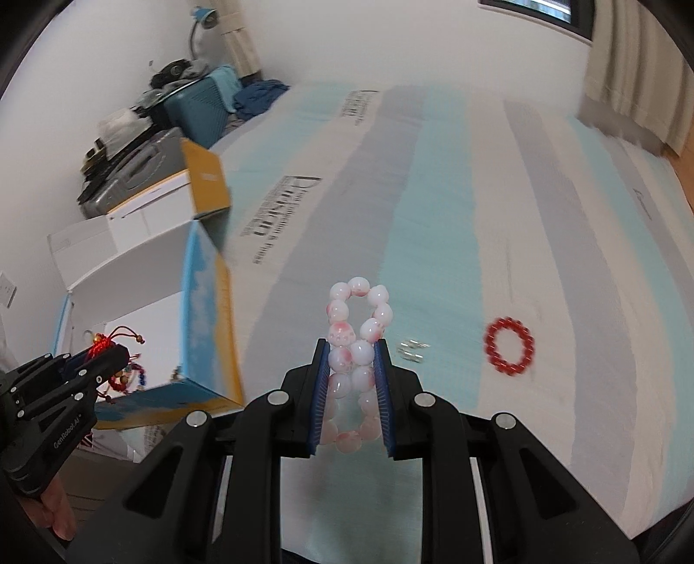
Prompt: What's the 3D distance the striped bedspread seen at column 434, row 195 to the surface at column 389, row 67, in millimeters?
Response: 790mm

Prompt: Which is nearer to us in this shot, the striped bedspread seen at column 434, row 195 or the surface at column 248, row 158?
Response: the striped bedspread seen at column 434, row 195

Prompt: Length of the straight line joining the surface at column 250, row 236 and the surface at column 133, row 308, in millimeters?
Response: 277mm

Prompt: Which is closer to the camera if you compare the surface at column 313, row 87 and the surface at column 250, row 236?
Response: the surface at column 250, row 236

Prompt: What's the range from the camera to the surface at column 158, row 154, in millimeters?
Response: 661mm

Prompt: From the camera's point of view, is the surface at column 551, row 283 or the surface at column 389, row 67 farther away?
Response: the surface at column 389, row 67

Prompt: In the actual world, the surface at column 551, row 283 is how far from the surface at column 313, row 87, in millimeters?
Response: 1115mm

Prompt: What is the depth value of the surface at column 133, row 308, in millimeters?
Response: 376mm

